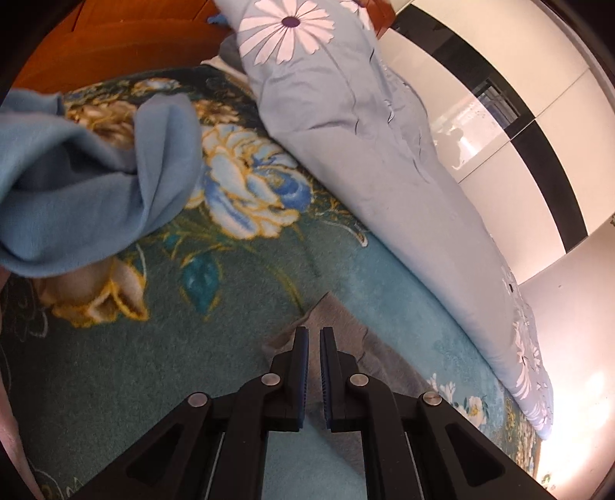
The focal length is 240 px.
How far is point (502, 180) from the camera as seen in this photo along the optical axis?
3.636ft

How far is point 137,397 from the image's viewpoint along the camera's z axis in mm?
106

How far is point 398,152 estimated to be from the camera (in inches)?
18.12

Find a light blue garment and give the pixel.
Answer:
(88, 185)

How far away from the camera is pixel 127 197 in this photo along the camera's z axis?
0.119 meters

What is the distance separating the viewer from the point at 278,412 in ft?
0.206

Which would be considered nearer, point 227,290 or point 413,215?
point 227,290

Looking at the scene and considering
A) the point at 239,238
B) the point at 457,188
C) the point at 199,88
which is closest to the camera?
the point at 239,238

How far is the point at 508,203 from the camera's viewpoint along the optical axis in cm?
116.9

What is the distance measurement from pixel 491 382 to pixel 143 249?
0.646 m

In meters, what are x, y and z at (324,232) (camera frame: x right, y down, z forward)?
(0.016, -0.047, 0.288)

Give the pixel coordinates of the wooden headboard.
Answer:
[115, 50]

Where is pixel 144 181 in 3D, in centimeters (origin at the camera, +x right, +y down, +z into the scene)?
(-12.0, -6.4, 12.9)

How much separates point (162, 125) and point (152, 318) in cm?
16.4

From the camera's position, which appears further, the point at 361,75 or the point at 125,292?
the point at 361,75

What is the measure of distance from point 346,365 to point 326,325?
0.396 feet

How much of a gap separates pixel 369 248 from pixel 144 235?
277mm

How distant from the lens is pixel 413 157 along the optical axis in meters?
0.509

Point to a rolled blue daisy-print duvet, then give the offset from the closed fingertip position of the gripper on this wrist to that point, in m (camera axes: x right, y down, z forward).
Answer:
(365, 127), offset (0.102, -0.305, 0.248)

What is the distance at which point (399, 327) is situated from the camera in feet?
0.926
